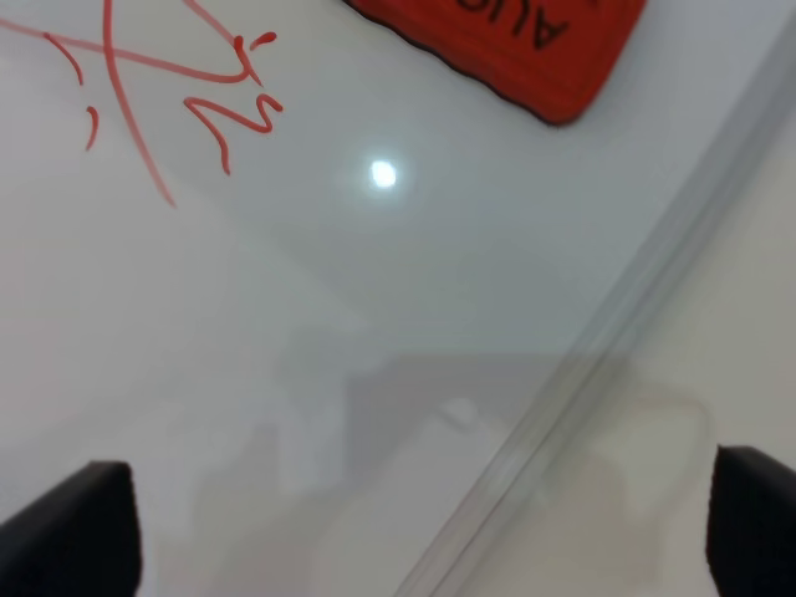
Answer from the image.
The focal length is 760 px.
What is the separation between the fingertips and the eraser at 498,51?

It's 180 mm.

